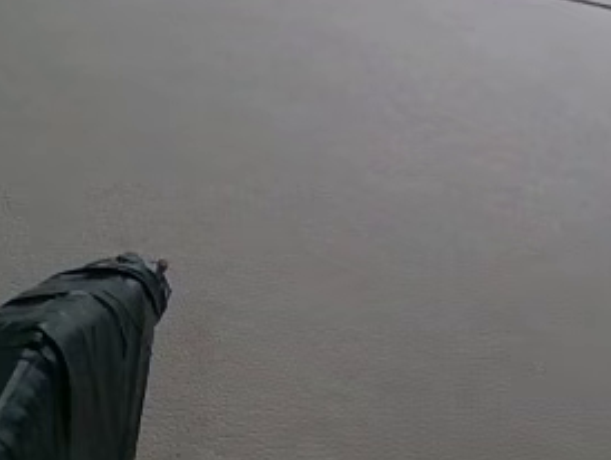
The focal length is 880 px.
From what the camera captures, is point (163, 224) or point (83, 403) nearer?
point (83, 403)

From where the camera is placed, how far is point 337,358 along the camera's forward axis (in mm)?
141

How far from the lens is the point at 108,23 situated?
18.6cm

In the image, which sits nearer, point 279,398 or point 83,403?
point 83,403

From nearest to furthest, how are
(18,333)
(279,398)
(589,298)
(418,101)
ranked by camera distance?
(18,333), (279,398), (589,298), (418,101)

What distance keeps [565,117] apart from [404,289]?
7.5cm

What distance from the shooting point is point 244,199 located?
0.529 feet

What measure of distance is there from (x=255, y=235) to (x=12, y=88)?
0.06 meters

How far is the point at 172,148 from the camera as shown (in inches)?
6.52

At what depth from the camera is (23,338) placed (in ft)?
0.24

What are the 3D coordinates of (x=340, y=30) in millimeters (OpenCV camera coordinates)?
(8, -47, 205)

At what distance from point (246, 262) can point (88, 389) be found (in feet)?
0.24

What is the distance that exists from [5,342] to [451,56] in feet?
0.51

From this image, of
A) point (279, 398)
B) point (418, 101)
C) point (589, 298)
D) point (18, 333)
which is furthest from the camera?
point (418, 101)

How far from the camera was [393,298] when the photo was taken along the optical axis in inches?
5.98

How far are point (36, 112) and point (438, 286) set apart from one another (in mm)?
80

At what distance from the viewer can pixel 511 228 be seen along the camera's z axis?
0.17 metres

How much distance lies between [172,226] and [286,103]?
42 millimetres

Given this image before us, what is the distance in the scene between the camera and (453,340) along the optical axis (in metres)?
0.15

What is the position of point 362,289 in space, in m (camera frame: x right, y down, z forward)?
(0.010, 0.010, 0.152)

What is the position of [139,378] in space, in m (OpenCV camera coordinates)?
(-0.019, 0.017, 0.103)

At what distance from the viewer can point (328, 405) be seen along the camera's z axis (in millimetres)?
135

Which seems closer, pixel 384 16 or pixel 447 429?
pixel 447 429
